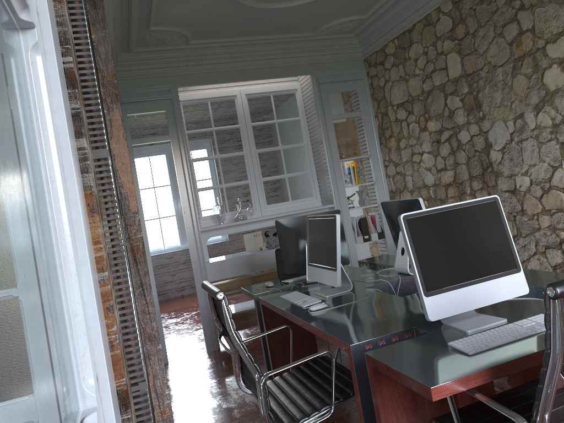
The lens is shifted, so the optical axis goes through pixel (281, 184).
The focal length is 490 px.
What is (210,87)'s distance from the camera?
542 centimetres

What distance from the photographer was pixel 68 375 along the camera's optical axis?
17.8 inches

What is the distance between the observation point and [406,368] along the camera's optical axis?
1616 mm

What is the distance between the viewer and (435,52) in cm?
441

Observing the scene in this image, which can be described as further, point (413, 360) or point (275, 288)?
point (275, 288)

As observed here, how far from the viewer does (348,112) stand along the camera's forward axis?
6181 mm

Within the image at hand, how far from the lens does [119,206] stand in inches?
124

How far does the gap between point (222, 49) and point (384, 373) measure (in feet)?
13.0

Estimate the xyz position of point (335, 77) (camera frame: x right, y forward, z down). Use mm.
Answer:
(597, 5479, -1201)

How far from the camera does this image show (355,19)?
479 centimetres

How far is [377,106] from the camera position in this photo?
5.51 meters

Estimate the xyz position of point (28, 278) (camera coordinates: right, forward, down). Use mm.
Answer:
(-183, 352, 68)

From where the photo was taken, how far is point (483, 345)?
1.67m

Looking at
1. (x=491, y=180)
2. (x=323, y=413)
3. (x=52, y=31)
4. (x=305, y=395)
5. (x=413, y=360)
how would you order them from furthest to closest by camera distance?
(x=491, y=180)
(x=305, y=395)
(x=323, y=413)
(x=413, y=360)
(x=52, y=31)

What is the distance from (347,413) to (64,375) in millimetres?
2883

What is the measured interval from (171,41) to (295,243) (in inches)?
92.1

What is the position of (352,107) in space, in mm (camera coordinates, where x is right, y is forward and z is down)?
(874, 6071, -953)

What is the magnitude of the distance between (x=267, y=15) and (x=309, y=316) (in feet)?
9.45

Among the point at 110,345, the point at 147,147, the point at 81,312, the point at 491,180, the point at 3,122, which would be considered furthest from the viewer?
the point at 147,147

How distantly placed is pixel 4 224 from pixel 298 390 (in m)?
2.25

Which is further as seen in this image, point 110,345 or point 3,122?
point 110,345

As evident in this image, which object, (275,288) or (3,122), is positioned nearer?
(3,122)

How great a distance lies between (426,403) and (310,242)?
145 centimetres
